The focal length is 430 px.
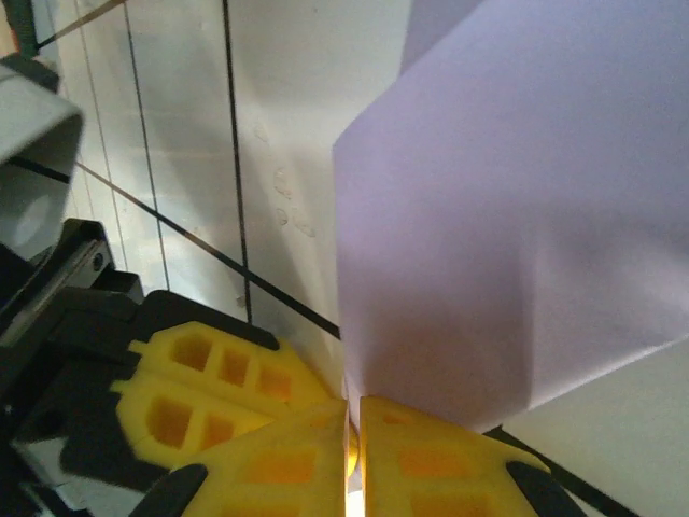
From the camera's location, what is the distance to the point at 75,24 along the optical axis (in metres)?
0.268

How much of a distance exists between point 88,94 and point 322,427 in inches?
11.97

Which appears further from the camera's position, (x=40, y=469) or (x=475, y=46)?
(x=40, y=469)

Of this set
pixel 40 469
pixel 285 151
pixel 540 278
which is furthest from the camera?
pixel 285 151

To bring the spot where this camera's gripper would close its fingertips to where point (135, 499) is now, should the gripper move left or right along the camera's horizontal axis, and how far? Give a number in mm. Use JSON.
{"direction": "left", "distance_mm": 44}

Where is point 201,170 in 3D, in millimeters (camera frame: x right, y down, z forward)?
(-55, -35, 163)

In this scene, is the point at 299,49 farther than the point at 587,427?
Yes

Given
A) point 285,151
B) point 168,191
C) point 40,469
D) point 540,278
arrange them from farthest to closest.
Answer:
point 168,191, point 285,151, point 40,469, point 540,278

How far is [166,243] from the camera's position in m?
0.224

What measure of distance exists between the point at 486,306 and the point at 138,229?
9.74 inches

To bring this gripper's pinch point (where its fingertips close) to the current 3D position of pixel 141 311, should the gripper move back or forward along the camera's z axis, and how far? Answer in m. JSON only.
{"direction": "forward", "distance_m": 0.018}

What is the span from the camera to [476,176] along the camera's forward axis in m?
0.070

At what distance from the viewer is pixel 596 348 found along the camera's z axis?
6.1 centimetres

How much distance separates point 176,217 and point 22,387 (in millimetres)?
120

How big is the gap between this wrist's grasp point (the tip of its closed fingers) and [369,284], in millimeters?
30

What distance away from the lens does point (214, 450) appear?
0.069 metres

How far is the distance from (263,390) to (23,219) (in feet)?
0.237

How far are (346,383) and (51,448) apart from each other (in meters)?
0.066

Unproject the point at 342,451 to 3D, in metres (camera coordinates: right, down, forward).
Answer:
(0.000, 0.031, 0.069)

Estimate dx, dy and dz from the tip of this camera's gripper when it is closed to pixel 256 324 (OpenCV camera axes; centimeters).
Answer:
(-3.4, -1.2, 6.4)

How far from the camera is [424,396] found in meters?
0.087

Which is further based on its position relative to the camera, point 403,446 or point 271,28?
point 271,28

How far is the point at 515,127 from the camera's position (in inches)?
2.46

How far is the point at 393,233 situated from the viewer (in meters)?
0.089

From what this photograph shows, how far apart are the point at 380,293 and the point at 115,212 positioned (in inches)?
10.80

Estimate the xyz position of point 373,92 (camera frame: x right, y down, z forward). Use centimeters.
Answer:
(0.6, -3.4, 8.5)

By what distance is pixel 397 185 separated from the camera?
0.085m
